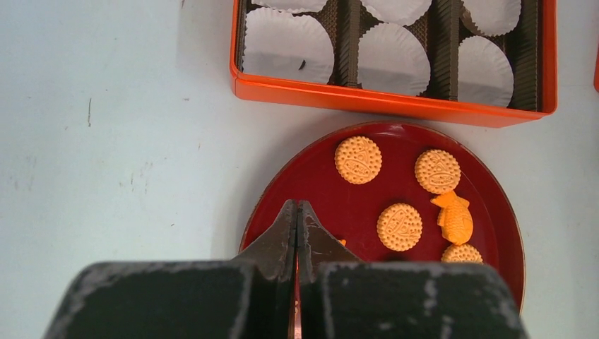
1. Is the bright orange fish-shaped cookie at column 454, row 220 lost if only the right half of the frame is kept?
no
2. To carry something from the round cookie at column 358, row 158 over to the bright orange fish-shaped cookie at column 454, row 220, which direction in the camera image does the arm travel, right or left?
right
